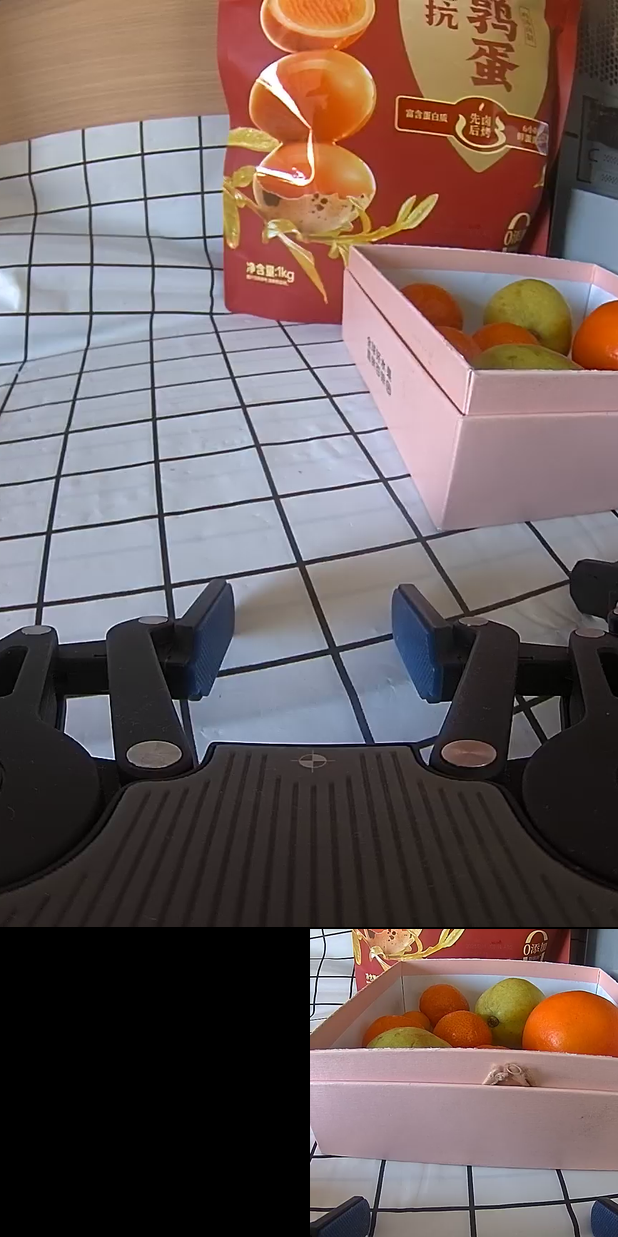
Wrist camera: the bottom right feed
Query: Distance, the spot at 465,1067 to the pink box located at 495,1129 in centimeters? No need to be exact.
Result: Around 4 cm.
Query: Camera distance of the pink box located at 495,1129 in centimeters? No need to be exact.
Result: Somewhere near 16 cm.
Query: distance from camera to the spot at 481,1135 in centimeters? No need to be exact.
Result: Depth: 16 cm.
Query: Check: the spot at 544,1136 nearer than 10 cm to camera? Answer yes or no.
Result: no
Query: What distance is the spot at 469,1141 from the camera at in centimeters? No need to be exact.
Result: Its depth is about 17 cm.
